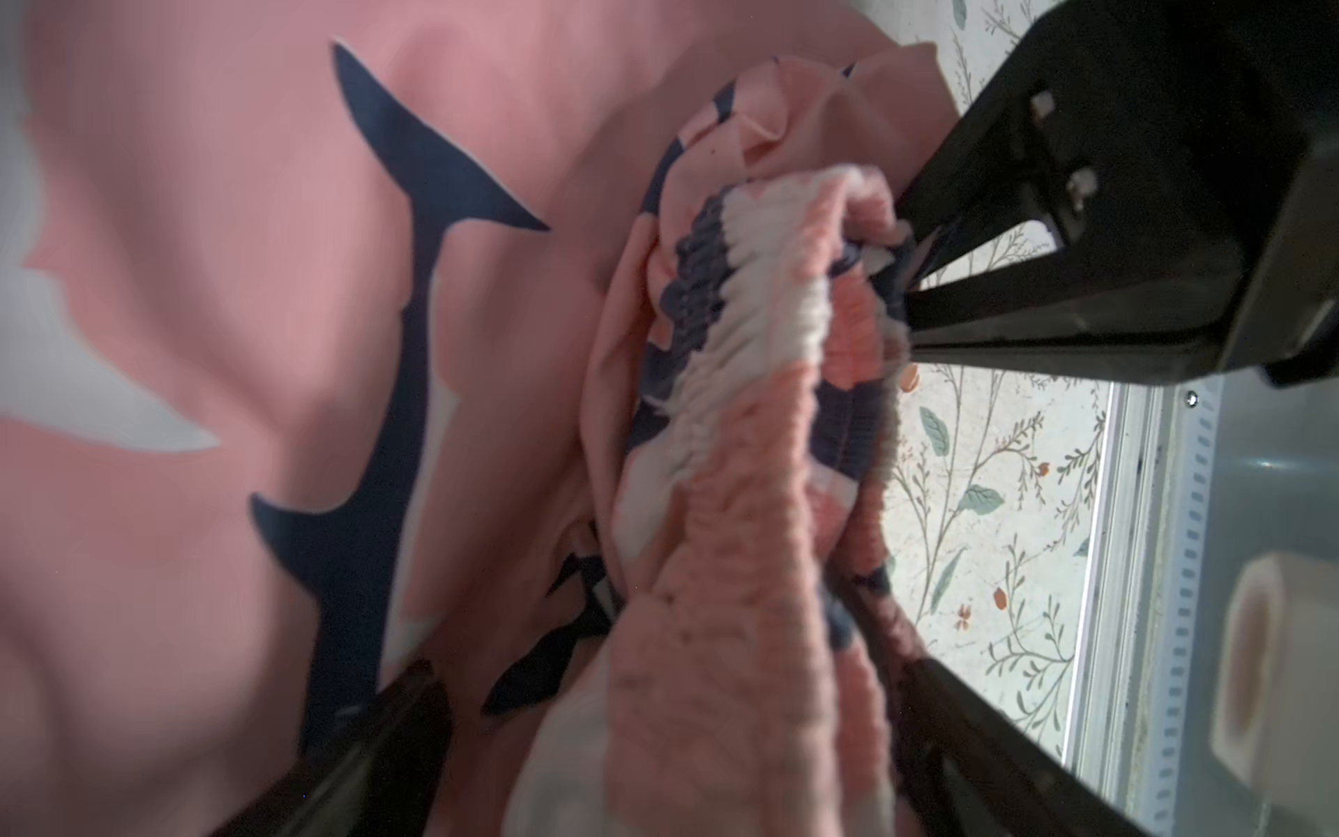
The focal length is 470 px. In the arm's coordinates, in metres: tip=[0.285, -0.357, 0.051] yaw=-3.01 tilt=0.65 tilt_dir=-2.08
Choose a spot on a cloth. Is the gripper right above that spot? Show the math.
Cloth: pixel (323, 204)
Where the gripper would land: (621, 625)
Offset right in the image ≈ -0.064 m
Offset up in the image ≈ 0.087 m
Image right, in the arm's axes = (cos(yaw), sin(yaw)) = (cos(-3.01), sin(-3.01)) = (-0.991, -0.131)
Image up, in the arm's axes = (-sin(yaw), cos(yaw)) = (0.131, -0.991)
Move = offset right × image right + offset up × image up = -0.064 × (-0.991, -0.131) + 0.087 × (0.131, -0.991) = (0.075, -0.078) m
New position = tip + move = (0.285, -0.357) + (0.075, -0.078) = (0.360, -0.435) m
Length of the move = √(0.075² + (-0.078)²) = 0.108 m
Lined up (within 0.02 m)? 0.108 ≥ 0.02, so no
